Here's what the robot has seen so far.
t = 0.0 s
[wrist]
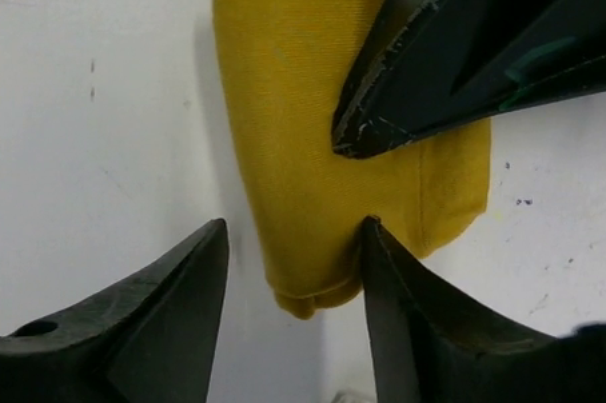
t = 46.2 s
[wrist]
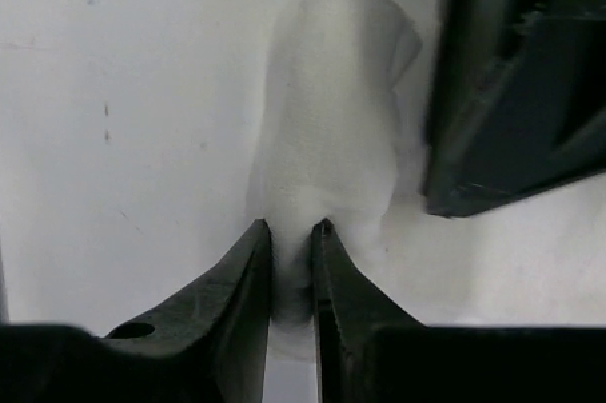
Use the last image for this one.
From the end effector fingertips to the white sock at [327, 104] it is 3.8 centimeters.
